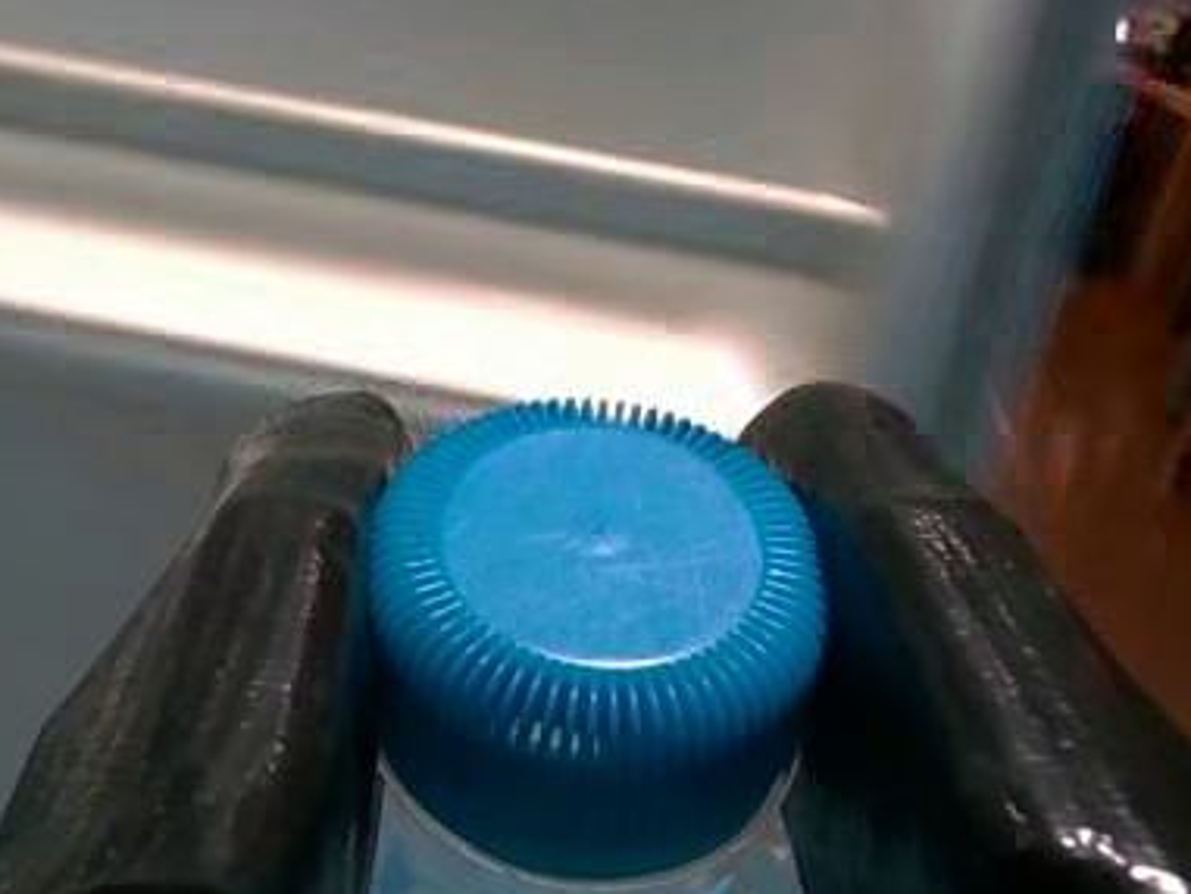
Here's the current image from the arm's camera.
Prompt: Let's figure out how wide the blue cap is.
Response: approx. 26mm

